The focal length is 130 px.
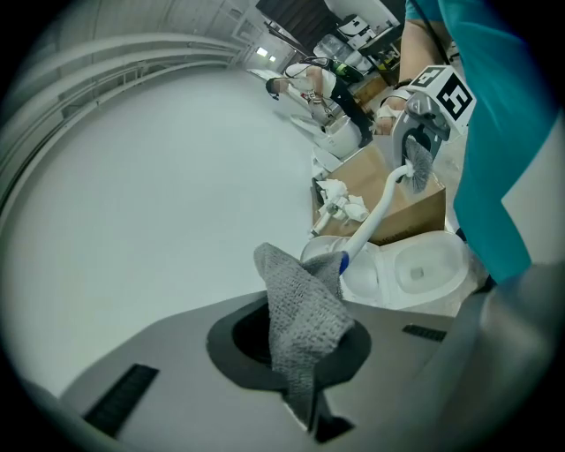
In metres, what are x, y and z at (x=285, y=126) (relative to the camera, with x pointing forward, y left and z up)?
(1.491, -0.058, 1.298)

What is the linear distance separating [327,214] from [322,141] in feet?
4.987

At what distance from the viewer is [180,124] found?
26.09 inches

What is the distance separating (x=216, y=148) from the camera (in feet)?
2.533

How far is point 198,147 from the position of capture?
0.689m

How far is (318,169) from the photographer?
43.00 inches

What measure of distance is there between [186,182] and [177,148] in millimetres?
267

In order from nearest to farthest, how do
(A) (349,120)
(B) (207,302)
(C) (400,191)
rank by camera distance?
(B) (207,302)
(C) (400,191)
(A) (349,120)

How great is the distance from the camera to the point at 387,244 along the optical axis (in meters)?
0.714

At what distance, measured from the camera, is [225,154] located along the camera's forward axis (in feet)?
2.616

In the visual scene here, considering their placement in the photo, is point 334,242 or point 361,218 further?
point 361,218

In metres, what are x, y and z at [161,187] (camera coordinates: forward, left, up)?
(0.493, 0.570, 0.185)

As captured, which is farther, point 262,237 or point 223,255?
point 262,237

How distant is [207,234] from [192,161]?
446mm

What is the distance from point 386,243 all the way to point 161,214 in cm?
125.4

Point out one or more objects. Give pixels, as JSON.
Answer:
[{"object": "limp cloth", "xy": [305, 319]}]

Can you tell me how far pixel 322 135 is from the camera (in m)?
1.737

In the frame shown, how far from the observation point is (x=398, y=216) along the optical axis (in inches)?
21.10
